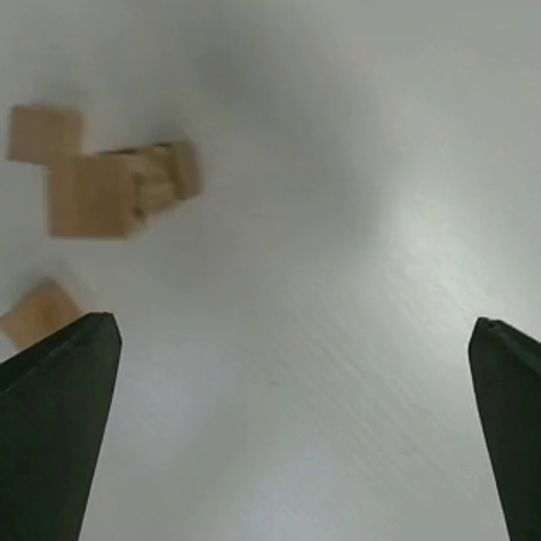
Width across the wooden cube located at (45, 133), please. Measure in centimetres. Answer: roughly 3.9 centimetres
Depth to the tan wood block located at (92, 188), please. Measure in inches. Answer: 9.6 inches or so.
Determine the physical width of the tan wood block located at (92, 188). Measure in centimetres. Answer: Close to 3.2 centimetres.
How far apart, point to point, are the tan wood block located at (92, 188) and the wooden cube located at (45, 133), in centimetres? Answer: Looks like 13.7 centimetres.
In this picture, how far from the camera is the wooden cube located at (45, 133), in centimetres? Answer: Close to 35.9 centimetres.
